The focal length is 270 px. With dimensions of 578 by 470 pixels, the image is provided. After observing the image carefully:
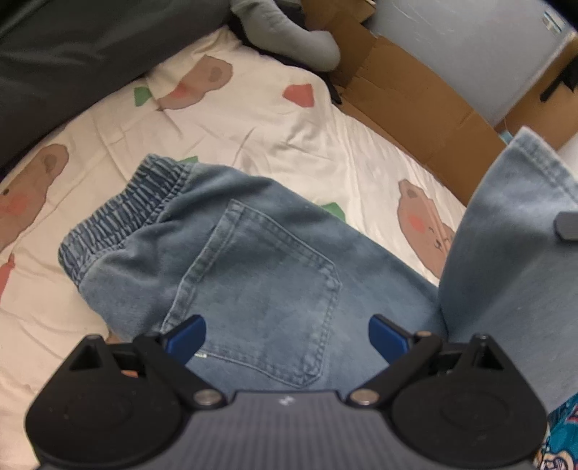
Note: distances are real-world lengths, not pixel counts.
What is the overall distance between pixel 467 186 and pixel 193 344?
713 mm

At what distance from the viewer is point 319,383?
24.0cm

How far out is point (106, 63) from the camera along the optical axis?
0.758 ft

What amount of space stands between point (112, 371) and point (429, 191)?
64.4 centimetres

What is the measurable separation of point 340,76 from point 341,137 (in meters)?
0.278

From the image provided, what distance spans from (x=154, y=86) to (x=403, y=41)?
0.573 meters

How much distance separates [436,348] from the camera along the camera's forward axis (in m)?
0.080

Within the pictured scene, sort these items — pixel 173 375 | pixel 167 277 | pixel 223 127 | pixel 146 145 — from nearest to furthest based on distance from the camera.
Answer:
pixel 173 375
pixel 167 277
pixel 146 145
pixel 223 127

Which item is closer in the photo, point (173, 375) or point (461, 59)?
point (173, 375)

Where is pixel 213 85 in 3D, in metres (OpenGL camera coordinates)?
(-0.118, 0.265, -0.353)

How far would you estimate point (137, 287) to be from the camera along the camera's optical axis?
0.177m

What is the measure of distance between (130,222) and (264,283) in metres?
0.133

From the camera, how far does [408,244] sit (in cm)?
41.9

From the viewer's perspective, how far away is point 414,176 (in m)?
0.547

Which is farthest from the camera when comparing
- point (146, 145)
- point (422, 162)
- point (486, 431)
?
point (422, 162)

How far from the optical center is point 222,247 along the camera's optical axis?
23.0 cm

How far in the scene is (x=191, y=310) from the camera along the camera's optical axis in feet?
0.686

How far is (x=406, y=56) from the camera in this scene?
464 mm

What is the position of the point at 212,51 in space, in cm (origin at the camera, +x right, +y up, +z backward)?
(-13.1, 35.0, -35.4)

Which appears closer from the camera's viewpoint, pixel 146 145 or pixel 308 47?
pixel 146 145

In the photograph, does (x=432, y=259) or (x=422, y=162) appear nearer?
(x=432, y=259)

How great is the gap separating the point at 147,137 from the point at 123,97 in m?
0.107

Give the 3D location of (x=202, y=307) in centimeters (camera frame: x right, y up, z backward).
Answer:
(-7.2, -4.4, -21.5)
